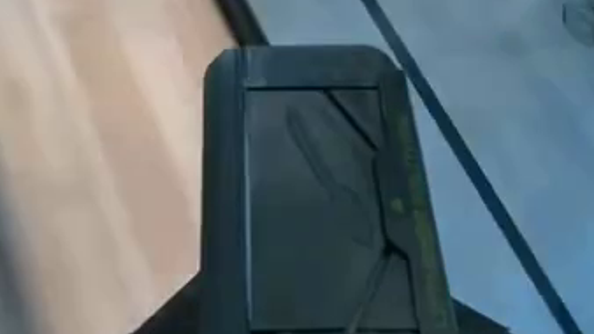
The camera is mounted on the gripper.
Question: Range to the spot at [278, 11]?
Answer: approx. 5.7 feet

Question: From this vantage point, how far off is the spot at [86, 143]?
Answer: approx. 1.3 feet

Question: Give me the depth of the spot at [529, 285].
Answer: approx. 5.5 feet

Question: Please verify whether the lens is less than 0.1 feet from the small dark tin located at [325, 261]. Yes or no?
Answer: no

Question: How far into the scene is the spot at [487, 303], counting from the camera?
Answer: approx. 5.1 feet

